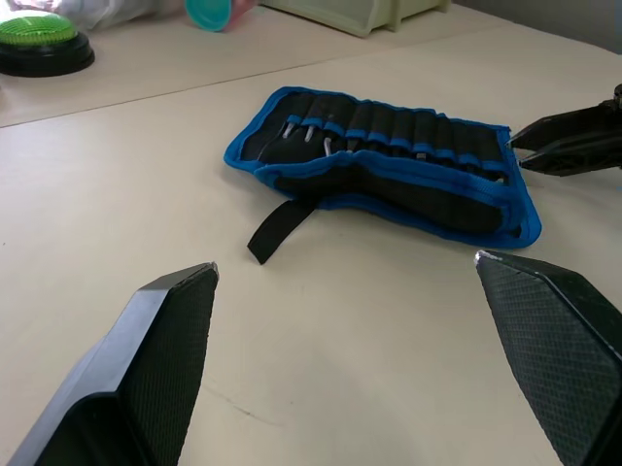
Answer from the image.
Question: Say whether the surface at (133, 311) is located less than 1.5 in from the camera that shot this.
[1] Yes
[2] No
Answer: [2] No

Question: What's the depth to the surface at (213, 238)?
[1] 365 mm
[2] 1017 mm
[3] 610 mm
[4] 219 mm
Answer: [4] 219 mm

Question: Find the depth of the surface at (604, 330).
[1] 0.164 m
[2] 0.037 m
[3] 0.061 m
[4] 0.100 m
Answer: [3] 0.061 m

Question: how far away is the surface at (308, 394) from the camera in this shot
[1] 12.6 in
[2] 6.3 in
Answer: [2] 6.3 in

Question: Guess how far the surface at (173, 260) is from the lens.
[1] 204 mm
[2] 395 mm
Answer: [1] 204 mm

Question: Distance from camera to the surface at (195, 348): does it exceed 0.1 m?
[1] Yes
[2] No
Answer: [2] No

